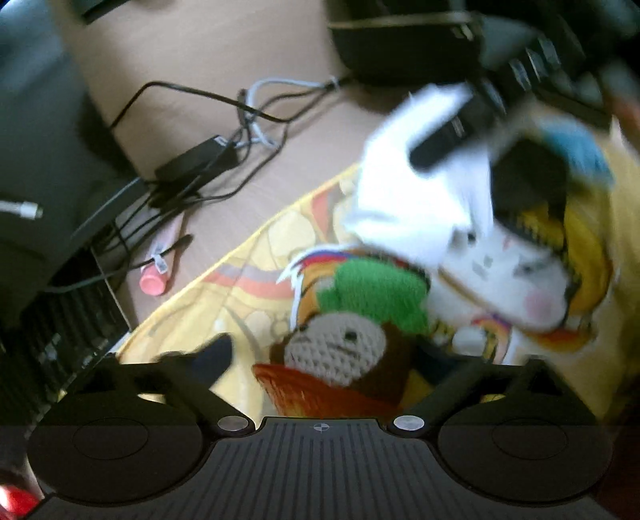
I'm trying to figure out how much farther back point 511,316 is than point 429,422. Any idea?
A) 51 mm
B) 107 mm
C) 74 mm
B) 107 mm
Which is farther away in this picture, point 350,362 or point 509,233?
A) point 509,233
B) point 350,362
A) point 509,233
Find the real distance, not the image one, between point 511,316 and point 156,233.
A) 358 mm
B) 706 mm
A) 358 mm
